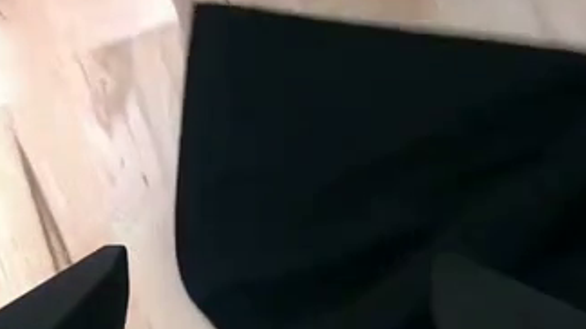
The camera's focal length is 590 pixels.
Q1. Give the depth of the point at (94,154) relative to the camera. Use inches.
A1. 8.0

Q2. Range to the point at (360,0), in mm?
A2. 219

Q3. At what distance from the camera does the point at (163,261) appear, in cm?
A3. 20.2

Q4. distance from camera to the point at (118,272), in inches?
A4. 3.7

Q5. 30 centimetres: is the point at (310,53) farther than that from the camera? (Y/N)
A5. N.

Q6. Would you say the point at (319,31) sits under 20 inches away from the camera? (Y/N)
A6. Y.

